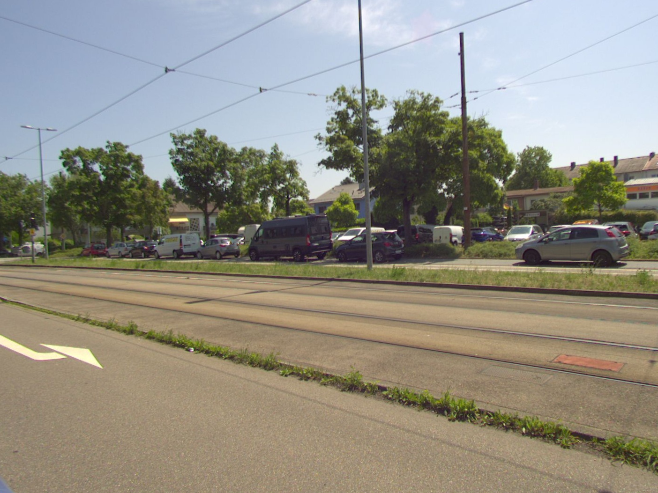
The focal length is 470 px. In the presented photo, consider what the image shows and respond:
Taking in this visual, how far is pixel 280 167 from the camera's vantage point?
31920mm

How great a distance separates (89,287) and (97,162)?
3663cm

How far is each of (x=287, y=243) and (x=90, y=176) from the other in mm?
36186

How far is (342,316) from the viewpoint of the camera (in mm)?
9262

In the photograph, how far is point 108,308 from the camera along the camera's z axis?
12573 millimetres

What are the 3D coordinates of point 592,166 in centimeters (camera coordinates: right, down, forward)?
(2330, -690, 4018)

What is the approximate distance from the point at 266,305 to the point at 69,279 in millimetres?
18794

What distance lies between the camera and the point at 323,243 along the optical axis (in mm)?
27202

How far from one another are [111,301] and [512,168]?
45.3 metres

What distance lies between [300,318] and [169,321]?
8.88 feet

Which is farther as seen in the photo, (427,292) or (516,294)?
(427,292)

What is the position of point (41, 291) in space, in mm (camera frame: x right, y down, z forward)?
(-11096, 1692, 18666)

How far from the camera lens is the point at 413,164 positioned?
23886 mm

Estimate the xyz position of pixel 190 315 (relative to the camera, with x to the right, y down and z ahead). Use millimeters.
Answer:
(-3083, 1505, 10672)

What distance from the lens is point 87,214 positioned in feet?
179

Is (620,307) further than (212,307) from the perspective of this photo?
No

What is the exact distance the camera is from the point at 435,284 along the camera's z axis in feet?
40.5

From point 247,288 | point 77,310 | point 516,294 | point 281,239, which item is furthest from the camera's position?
point 281,239

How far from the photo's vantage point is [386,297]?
39.0 feet

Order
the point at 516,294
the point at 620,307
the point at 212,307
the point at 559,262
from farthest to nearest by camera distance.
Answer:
the point at 559,262
the point at 212,307
the point at 516,294
the point at 620,307

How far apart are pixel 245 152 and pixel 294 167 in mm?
8580

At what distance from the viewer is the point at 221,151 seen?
3822 cm

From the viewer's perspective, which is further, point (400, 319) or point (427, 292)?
point (427, 292)
